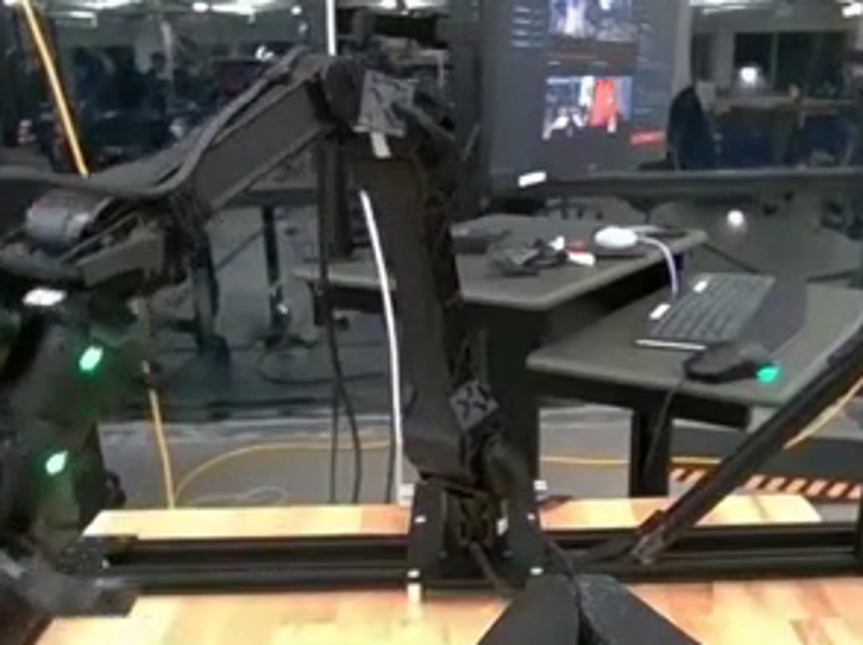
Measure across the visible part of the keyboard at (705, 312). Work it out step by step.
True size ≈ 17.9 cm
Edge pixels: (653, 312), (782, 312)
Apparent size = 782 - 653 = 129 px
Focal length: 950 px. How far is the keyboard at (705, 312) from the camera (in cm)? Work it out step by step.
Depth = focal length × true size / apparent size = 950 × 17.9 / 129 = 131.8 cm
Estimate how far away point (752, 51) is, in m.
3.35
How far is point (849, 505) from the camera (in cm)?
93.2
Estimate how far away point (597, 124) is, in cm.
137.1
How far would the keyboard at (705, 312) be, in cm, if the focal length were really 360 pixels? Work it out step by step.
Depth = focal length × true size / apparent size = 360 × 17.9 / 129 = 50.0 cm
